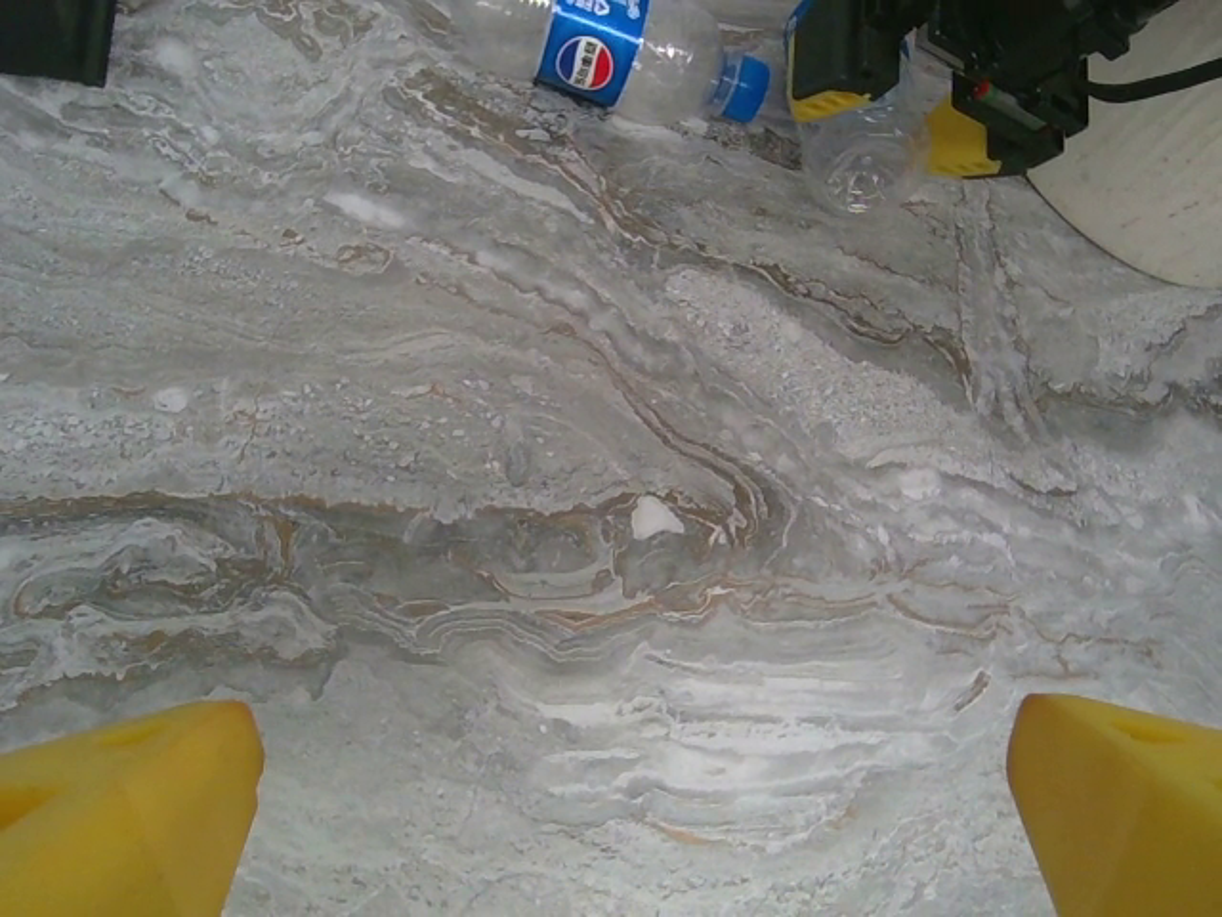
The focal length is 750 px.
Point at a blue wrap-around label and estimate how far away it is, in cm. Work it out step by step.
Position in the image: (596, 33)
Edge pixels: (548, 35), (634, 55)
Span in pixels = √((634 − 548)² + (55 − 35)²) = 88 px
Actual span ≈ 4.0 cm
Distance = focal length × actual span ÷ span in pixels = 750 × 4.0 ÷ 88 = 34.1 cm
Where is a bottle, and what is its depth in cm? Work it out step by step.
Position in the image: (652, 62)
Edge pixels: (470, 63), (762, 63)
Span in pixels = 762 − 470 = 292 px
Actual span ≈ 14.8 cm
Distance = focal length × actual span ÷ span in pixels = 750 × 14.8 ÷ 292 = 38.0 cm
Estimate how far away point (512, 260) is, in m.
0.328
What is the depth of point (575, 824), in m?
0.239
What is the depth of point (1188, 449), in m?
0.407
